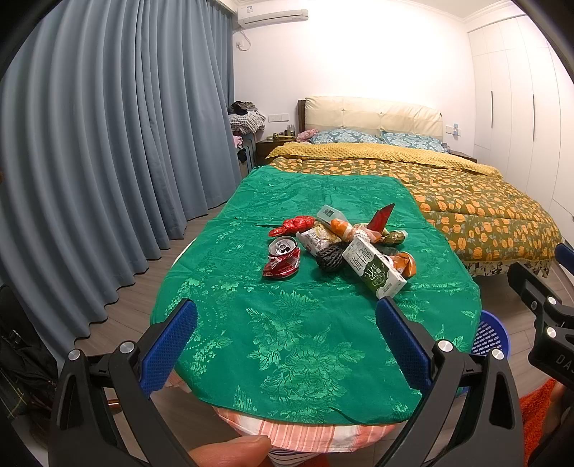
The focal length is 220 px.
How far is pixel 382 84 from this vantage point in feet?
6.285

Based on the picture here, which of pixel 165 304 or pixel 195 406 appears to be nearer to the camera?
pixel 165 304

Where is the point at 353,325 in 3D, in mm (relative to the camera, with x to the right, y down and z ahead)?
(101, 130, 305)

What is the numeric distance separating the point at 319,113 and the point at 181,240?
1944mm

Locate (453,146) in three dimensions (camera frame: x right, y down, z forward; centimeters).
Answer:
(219.5, -122.1, 207.0)

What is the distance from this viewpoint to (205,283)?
16.05 inches

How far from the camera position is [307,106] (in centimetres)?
218.0

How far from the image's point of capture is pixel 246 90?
2.313m

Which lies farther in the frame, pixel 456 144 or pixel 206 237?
pixel 456 144

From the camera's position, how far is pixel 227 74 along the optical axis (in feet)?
6.953

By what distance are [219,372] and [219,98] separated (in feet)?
7.152

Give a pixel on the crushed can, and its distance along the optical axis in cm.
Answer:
(282, 256), 39.6 cm

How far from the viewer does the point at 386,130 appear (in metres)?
2.060

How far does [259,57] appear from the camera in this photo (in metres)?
2.031

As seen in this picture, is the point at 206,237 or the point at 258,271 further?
the point at 206,237

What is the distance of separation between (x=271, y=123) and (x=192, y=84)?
1.297 metres

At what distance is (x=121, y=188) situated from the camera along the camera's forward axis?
3.342 feet

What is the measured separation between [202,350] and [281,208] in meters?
0.498
